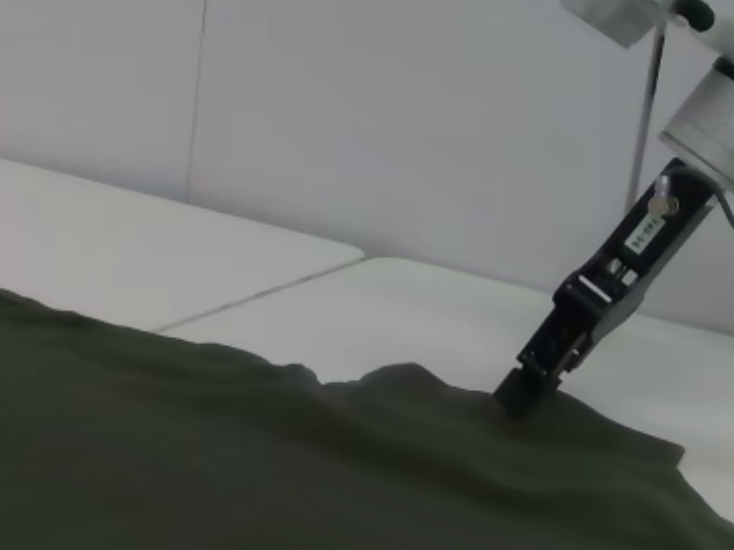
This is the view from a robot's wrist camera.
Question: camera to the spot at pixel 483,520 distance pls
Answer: ~52.9 centimetres.

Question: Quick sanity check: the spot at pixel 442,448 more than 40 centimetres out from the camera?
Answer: Yep.

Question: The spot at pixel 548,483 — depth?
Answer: ~56.1 centimetres.

